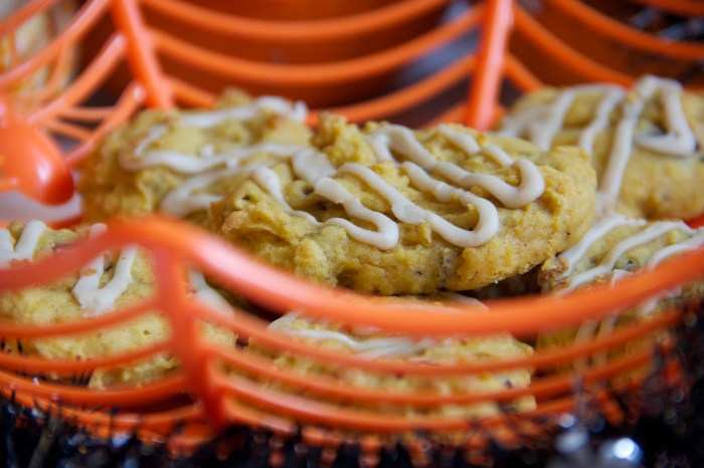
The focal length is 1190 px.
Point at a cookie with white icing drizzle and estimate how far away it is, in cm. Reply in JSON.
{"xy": [412, 209], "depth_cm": 20.2}
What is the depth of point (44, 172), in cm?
24.6
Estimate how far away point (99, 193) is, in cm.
23.6
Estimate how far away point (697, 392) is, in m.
0.169
